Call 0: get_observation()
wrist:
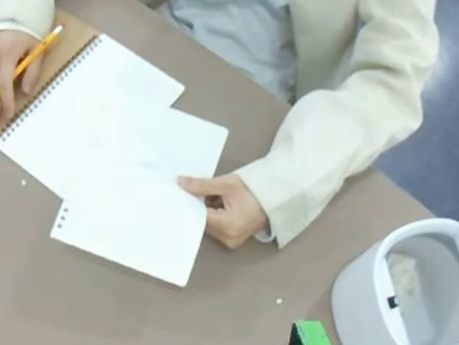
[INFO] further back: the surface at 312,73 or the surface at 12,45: The surface at 312,73
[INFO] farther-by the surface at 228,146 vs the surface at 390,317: 0.193 meters
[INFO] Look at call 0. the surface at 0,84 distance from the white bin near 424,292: 0.558 meters
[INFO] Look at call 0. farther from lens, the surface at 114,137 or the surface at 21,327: The surface at 114,137
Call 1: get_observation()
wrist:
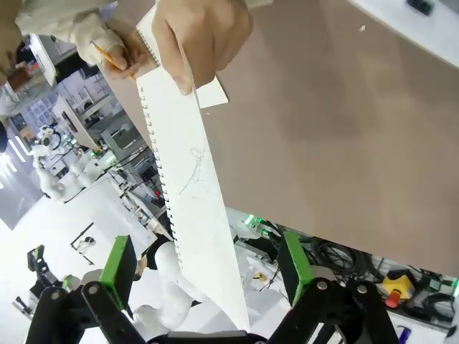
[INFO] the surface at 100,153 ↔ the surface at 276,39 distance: 2.330 meters
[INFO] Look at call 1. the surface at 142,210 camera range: 2.525 meters
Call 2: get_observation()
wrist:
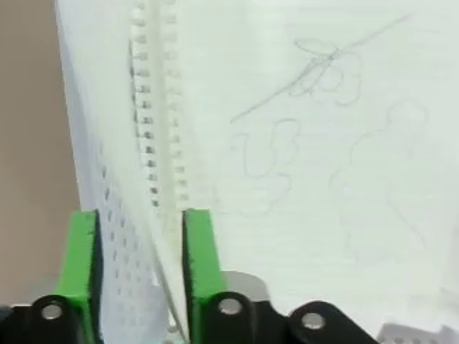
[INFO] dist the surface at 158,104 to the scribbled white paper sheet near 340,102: 0.082 meters
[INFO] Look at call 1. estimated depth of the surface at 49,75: 1.495 meters
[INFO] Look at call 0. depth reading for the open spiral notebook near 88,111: 0.647 meters
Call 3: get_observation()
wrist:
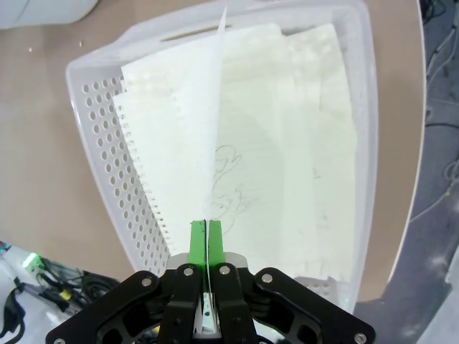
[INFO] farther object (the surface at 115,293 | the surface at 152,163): The surface at 152,163
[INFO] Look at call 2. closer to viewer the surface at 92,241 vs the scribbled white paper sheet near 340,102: The surface at 92,241
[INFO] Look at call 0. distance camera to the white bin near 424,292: 0.579 meters
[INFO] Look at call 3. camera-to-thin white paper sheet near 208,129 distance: 0.202 meters
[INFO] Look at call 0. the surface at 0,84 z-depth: 0.605 meters
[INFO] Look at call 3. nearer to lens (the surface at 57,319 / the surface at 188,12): The surface at 188,12
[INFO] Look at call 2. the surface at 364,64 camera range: 0.206 meters
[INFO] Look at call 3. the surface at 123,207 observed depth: 0.224 meters
